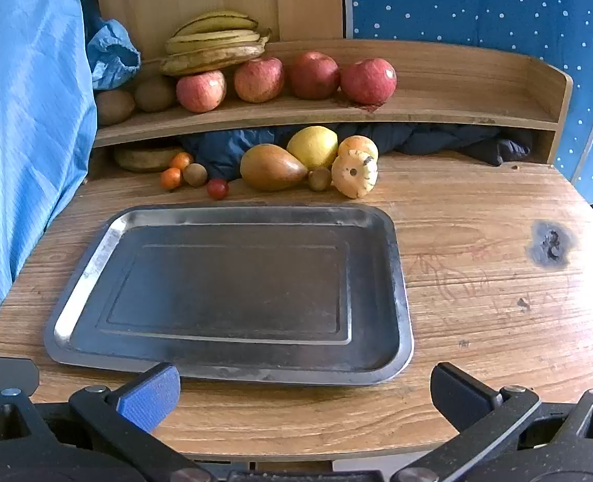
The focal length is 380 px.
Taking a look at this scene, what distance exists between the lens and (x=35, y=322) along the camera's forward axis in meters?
0.305

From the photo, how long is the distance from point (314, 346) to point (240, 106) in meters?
0.328

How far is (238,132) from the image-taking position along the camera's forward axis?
45.7cm

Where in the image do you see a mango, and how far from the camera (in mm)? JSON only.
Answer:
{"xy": [272, 168], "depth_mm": 409}

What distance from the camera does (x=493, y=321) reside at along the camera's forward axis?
28.2 cm

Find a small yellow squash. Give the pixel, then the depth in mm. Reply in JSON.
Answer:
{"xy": [354, 173], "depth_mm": 399}

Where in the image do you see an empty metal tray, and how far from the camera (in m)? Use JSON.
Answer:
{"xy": [394, 278], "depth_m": 0.308}

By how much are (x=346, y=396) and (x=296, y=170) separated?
251 mm

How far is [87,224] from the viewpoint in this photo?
1.376ft

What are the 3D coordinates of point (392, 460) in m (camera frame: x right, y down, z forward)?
(0.061, 0.139, 0.215)

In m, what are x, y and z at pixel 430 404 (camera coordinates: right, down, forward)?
(0.090, 0.109, 0.234)

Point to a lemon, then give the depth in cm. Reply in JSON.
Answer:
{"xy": [314, 147], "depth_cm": 43.0}

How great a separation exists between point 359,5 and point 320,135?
20.8cm

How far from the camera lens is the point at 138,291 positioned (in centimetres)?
33.0

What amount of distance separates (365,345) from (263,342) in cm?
7.6

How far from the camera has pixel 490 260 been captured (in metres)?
0.334

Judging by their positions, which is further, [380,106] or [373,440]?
[380,106]

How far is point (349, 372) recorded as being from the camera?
0.252m

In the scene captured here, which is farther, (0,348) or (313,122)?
(313,122)

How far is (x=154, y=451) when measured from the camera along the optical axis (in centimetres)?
6.0

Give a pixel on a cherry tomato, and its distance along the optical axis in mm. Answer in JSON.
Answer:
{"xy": [218, 189], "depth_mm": 426}
